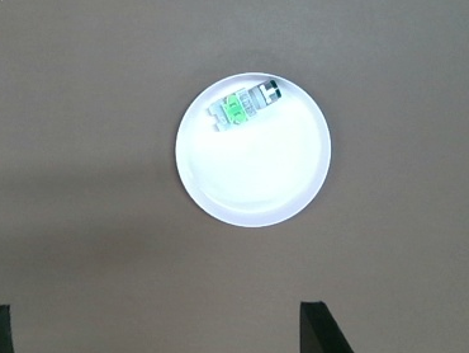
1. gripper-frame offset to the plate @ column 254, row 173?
right by 9.5 cm, down by 3.8 cm, forward by 43.3 cm
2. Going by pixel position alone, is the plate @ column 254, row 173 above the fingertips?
yes
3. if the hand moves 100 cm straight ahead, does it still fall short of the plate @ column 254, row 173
no
